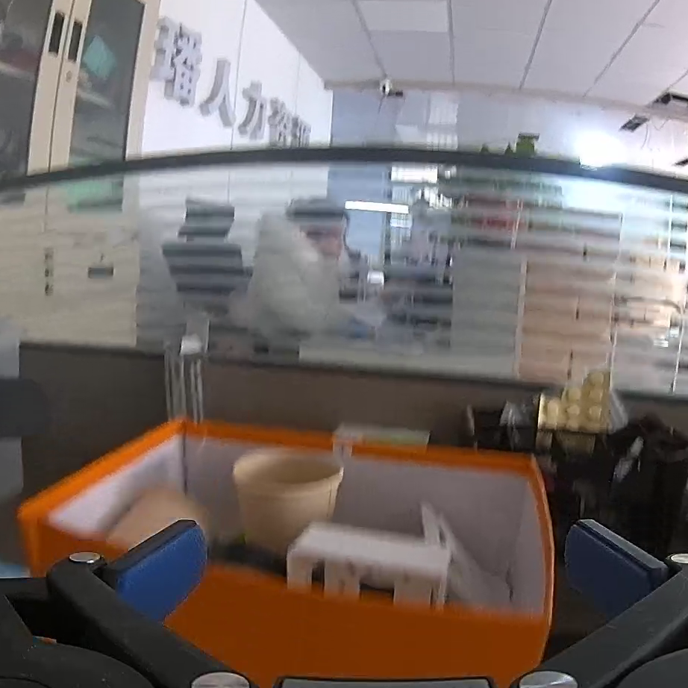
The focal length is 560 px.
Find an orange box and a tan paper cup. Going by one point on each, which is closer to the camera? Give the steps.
Orange box: at (272, 632), depth ≈ 22.5 cm
Tan paper cup: at (284, 490), depth ≈ 34.0 cm
Depths: 22.5 < 34.0
Answer: orange box
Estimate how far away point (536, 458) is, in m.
0.44
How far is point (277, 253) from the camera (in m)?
0.54
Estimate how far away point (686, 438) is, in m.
0.45
